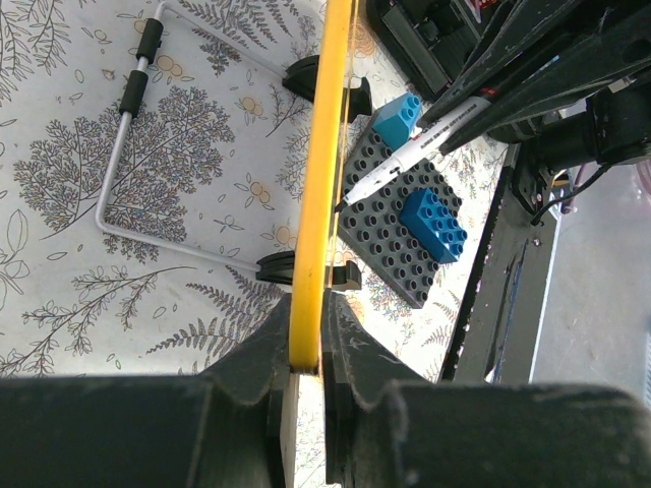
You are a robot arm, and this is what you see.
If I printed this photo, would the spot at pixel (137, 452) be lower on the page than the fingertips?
Yes
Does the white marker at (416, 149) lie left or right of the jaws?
Right
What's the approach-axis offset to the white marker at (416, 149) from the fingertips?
Approximately 73 millimeters
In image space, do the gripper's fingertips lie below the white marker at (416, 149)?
Yes
